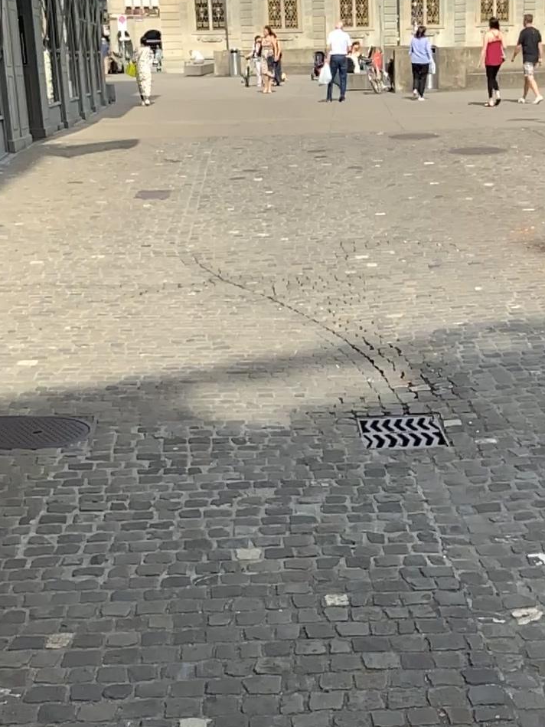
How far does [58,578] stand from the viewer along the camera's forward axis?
3.98m

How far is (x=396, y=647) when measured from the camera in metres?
3.48

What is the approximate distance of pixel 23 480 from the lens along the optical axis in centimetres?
491

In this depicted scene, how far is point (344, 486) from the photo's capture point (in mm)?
4822

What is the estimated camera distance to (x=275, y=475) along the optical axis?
4.96 m

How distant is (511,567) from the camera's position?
4.00 meters

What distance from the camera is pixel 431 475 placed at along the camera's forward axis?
16.2 feet
